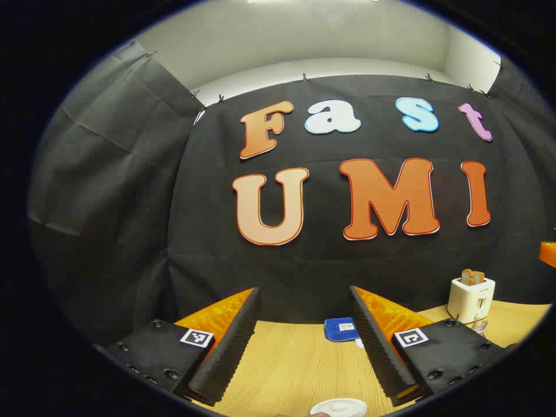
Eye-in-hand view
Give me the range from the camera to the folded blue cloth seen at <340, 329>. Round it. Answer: 49 centimetres
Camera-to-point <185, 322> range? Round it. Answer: 8 centimetres
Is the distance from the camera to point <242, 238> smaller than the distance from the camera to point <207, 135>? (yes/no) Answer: yes
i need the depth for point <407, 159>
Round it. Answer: 53 centimetres
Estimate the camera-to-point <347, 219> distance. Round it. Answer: 60 centimetres
